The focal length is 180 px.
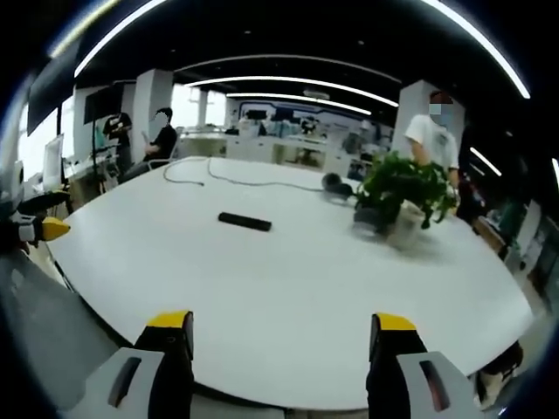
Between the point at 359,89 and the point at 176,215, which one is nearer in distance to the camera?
the point at 176,215

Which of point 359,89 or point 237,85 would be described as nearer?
point 359,89

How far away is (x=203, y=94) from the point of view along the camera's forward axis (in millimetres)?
3599

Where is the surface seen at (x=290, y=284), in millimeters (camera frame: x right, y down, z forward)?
(18, 110, 330)

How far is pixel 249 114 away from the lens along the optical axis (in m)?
3.311

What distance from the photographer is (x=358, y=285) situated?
0.343 meters

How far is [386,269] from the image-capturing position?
15.41 inches

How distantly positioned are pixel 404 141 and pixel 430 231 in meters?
2.563

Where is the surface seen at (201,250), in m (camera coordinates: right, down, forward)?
(-0.173, 0.055, 0.376)

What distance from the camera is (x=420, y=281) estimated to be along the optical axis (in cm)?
35.6

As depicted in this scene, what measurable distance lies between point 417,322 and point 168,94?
15.554 ft

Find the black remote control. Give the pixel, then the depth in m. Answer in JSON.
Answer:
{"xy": [244, 222], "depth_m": 0.485}

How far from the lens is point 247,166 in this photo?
1053 millimetres

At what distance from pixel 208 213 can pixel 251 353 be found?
1.353 feet

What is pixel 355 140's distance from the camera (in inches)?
111.85

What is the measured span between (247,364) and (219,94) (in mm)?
5369

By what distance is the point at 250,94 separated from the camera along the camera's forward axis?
389.9 centimetres

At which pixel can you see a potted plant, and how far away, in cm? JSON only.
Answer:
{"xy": [397, 196], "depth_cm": 47.7}

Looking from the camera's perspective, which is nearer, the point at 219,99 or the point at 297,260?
the point at 297,260
